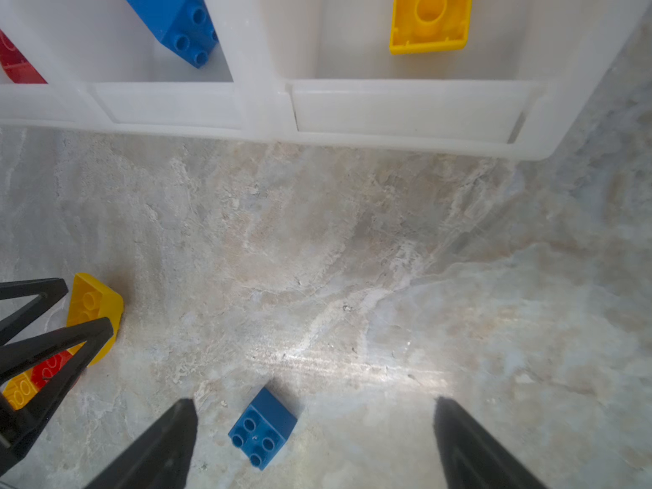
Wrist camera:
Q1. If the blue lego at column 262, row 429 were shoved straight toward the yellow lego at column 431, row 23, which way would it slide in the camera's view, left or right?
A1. Right.

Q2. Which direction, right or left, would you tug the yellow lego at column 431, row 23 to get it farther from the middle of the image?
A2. Right.

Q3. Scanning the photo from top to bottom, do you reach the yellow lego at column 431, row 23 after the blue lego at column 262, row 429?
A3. No.

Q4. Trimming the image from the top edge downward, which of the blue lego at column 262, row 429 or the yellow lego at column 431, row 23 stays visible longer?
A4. The blue lego.

